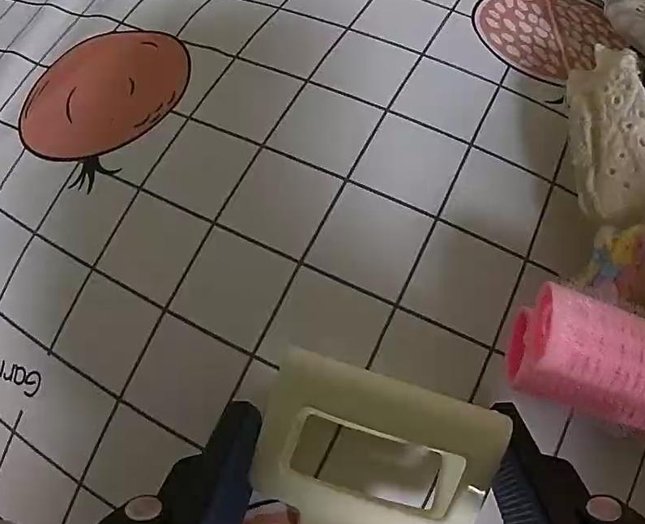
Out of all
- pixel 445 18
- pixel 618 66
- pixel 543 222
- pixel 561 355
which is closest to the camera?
pixel 561 355

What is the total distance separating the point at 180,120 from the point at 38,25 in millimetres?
107

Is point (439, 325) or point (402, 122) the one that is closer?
point (439, 325)

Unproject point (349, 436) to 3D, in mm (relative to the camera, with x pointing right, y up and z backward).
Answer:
(7, -45, -123)

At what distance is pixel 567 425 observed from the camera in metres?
0.121

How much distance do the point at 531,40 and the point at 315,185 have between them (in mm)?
104

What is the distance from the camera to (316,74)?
6.36 inches

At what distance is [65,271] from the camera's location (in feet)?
0.469

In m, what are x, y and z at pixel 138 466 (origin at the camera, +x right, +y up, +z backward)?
(-0.052, -0.056, -0.124)

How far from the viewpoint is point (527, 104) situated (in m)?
0.155

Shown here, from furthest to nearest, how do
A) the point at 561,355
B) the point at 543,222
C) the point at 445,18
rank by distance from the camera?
the point at 445,18
the point at 543,222
the point at 561,355

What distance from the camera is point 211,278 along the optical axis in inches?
5.51

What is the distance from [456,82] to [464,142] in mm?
25

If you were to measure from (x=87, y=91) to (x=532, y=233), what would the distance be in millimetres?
164

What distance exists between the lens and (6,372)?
0.438 ft

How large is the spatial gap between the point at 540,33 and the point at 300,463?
17.4 cm

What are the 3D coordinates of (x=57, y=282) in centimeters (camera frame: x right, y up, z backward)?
(-8.4, -0.5, -14.2)

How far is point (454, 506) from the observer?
0.094 m

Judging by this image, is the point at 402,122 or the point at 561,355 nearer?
the point at 561,355

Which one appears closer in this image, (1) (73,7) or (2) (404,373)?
(2) (404,373)

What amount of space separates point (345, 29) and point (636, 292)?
0.433 feet

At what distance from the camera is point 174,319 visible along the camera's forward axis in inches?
5.38

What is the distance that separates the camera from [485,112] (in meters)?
0.154
